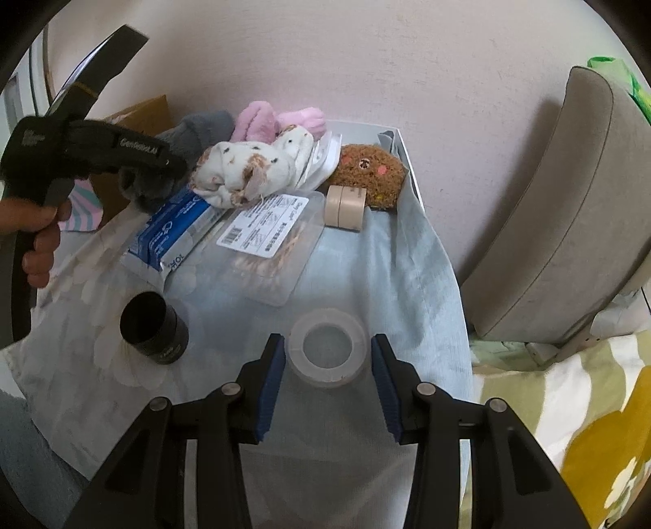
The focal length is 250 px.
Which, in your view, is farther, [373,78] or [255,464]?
[373,78]

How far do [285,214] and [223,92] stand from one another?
239mm

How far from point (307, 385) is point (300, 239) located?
94mm

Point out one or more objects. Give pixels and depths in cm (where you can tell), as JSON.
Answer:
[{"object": "pale blue cloth", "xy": [387, 285], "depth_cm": 16.6}, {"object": "grey chair", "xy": [570, 212]}, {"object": "clear plastic box", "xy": [269, 248]}, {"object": "clear tape roll", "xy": [328, 352]}, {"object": "brown plush", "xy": [372, 173], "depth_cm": 19.4}, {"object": "beige tape roll", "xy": [345, 208], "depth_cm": 19.0}]

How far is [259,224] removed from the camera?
15.9 centimetres

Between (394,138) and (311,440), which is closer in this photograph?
(311,440)

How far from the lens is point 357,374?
0.115 metres

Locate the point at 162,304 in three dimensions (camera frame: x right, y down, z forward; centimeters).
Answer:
(-9.4, 1.8, 12.2)

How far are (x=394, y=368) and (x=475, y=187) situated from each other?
326 mm

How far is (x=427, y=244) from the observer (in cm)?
15.3

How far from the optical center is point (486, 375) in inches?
9.04

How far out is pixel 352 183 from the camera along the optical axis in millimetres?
201

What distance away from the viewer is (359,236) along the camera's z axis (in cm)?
19.5

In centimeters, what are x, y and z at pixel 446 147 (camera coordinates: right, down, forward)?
(15.7, -16.4, 26.5)

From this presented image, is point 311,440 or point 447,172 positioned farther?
point 447,172

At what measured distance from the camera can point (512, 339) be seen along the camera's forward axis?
1.252ft

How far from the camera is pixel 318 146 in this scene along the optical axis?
20.6cm

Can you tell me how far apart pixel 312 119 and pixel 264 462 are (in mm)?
288
